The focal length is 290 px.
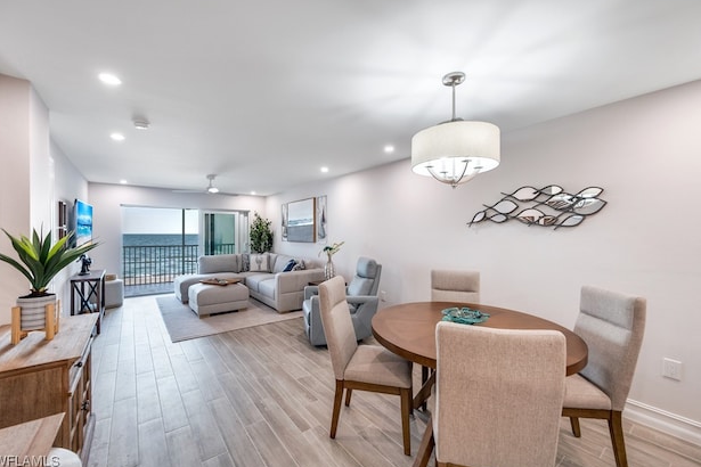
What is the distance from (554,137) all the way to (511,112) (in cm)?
52

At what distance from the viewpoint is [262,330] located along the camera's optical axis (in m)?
4.03

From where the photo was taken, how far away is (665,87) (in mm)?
2098

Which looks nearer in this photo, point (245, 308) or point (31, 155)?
point (31, 155)

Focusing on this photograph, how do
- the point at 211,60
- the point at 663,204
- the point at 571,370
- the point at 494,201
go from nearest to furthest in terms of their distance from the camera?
1. the point at 571,370
2. the point at 211,60
3. the point at 663,204
4. the point at 494,201

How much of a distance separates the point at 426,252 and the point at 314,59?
2.70 metres

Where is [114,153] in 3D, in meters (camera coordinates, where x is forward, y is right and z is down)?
(3.73, -3.13, -1.07)

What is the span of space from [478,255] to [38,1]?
3.66 metres

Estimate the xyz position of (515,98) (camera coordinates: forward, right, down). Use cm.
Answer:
(226, 129, -106)

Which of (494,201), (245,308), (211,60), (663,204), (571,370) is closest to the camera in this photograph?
(571,370)

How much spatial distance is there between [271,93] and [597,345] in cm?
276

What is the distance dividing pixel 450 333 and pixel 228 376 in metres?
2.44

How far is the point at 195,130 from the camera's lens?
293 cm

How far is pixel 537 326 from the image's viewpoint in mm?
1921

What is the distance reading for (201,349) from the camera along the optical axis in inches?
133

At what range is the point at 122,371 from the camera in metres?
2.80

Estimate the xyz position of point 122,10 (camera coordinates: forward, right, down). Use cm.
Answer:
(133, -108, -105)

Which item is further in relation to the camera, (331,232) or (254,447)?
(331,232)

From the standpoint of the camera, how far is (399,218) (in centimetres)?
415

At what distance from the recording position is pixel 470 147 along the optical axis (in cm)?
169

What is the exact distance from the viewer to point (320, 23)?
1441 millimetres

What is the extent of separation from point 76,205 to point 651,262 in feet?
21.6

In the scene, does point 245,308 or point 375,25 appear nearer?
point 375,25
